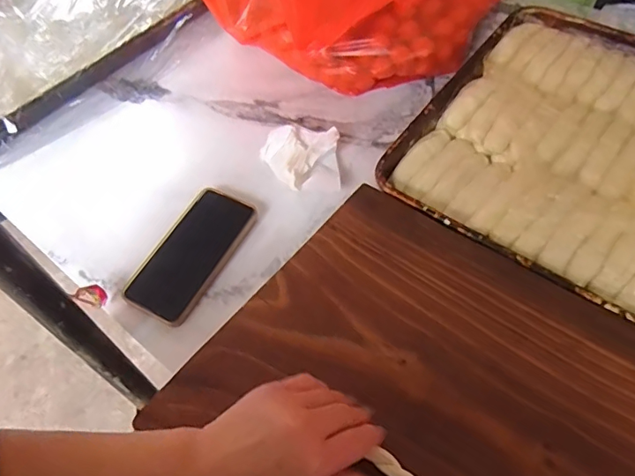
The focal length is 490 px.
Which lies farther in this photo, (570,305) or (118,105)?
(118,105)

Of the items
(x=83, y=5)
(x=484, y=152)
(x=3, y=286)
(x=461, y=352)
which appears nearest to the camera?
(x=3, y=286)

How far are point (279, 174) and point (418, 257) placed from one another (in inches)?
8.39

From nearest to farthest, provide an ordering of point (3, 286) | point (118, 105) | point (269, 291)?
point (3, 286) → point (269, 291) → point (118, 105)

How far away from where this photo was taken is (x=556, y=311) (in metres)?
0.45

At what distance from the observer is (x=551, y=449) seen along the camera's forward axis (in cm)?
38.2

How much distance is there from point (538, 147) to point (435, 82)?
0.19 meters

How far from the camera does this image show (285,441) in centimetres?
31.5

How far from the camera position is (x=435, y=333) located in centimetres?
44.1

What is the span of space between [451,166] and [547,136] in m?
0.12

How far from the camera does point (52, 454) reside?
1.013 ft

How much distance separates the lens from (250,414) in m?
0.33

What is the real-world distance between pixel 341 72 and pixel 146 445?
520mm

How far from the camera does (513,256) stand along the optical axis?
0.48 metres

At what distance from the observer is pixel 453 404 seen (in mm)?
406

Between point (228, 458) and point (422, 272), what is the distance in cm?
24.8

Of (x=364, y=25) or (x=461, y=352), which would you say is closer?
(x=461, y=352)

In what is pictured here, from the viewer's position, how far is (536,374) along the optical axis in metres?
0.42

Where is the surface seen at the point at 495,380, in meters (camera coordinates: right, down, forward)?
(0.149, 0.119, 0.416)

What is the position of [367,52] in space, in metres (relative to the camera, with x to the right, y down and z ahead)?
(0.065, -0.244, 0.650)

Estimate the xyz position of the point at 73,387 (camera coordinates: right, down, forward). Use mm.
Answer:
(-635, 389, 1280)

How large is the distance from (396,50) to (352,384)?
44.6cm
